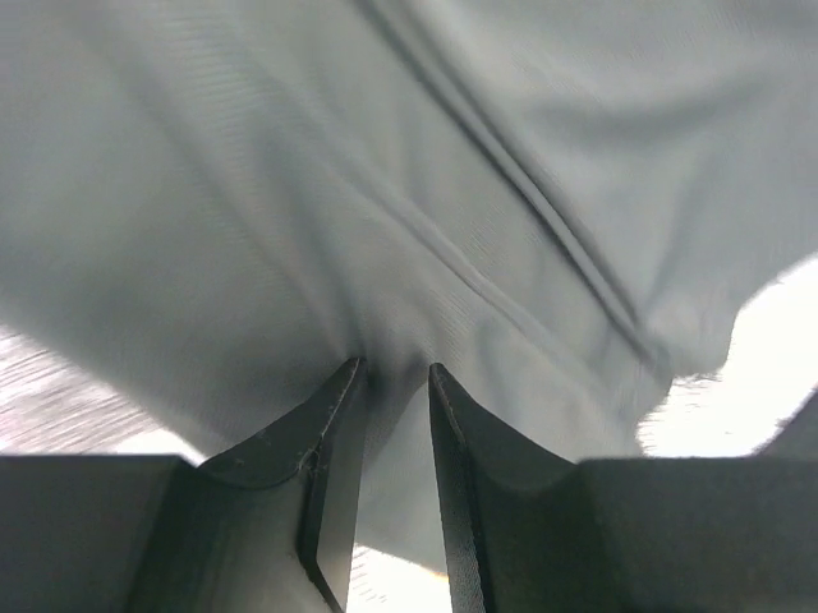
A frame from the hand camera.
For alignment with the cloth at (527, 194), is a left correction of the hand required? Return a boolean.
false
From the camera, how far is the cloth? I need it in centimeters.
about 14.6 cm
